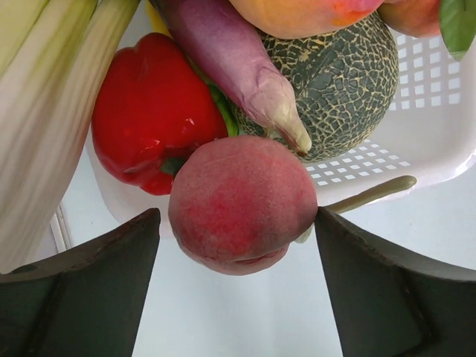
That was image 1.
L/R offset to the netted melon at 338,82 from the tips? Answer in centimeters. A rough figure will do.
right 6 centimeters
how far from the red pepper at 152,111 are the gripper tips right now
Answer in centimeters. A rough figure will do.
roughly 7 centimeters
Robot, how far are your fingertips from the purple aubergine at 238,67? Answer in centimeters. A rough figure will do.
roughly 7 centimeters
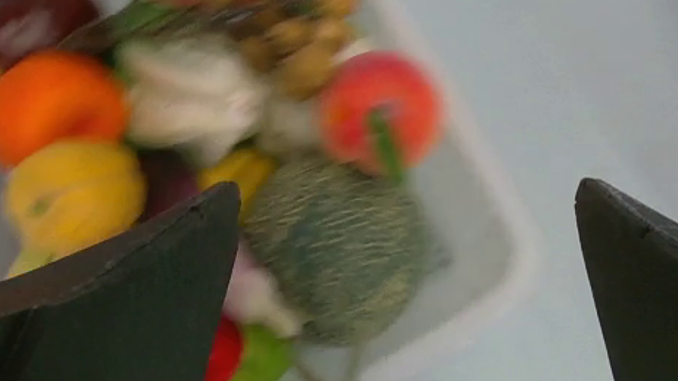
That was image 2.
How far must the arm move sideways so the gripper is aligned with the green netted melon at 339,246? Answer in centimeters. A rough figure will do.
left 4 centimeters
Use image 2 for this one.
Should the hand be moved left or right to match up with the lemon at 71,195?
left
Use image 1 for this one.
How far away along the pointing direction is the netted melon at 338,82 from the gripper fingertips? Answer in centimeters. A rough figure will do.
roughly 6 centimeters
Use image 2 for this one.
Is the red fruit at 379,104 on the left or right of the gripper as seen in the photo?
left
